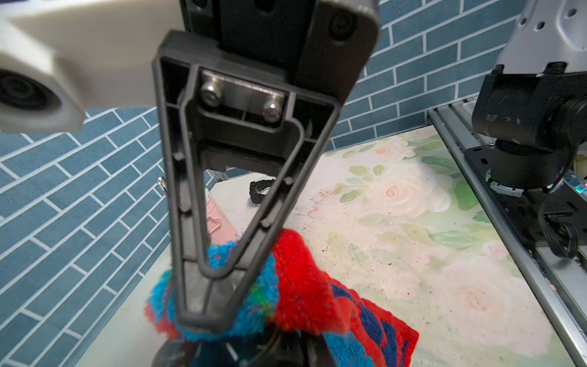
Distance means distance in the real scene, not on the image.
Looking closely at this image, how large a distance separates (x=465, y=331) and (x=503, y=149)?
216 mm

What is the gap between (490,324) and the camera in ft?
0.666

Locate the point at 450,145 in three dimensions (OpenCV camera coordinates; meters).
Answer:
(0.322, -0.094, 0.403)

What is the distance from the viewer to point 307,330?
0.063 m

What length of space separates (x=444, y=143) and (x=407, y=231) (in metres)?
0.233

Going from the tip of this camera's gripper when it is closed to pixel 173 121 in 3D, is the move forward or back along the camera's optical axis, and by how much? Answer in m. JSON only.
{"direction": "back", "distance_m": 0.025}

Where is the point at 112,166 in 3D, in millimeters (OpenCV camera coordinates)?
(-446, -72, 524)

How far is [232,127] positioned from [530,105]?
311 mm

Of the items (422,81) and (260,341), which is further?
(422,81)

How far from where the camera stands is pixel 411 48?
1.502 feet

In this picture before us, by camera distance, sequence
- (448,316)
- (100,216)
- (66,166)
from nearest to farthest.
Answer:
(448,316) → (66,166) → (100,216)

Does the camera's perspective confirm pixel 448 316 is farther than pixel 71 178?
No

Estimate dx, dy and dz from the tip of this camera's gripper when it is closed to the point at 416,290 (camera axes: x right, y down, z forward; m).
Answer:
(0.158, 0.056, 0.154)

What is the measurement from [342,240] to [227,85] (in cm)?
31.8

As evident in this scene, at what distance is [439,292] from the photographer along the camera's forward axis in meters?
0.239

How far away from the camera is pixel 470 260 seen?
0.820ft

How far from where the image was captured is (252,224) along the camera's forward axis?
6.7cm

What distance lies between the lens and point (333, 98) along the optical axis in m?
0.071

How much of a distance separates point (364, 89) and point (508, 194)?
0.369 meters

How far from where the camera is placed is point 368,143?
1.758 ft

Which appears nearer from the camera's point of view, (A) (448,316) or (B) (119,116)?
(A) (448,316)

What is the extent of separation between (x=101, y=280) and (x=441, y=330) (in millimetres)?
649

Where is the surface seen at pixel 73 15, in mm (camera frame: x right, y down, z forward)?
(-71, -57, 68)

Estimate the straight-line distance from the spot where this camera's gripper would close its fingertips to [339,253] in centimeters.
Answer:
25.2

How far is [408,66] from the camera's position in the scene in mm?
478

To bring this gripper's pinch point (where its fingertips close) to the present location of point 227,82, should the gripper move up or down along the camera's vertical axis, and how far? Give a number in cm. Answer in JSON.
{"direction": "up", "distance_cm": 8.6}

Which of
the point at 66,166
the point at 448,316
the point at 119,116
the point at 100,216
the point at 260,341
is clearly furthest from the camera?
the point at 119,116
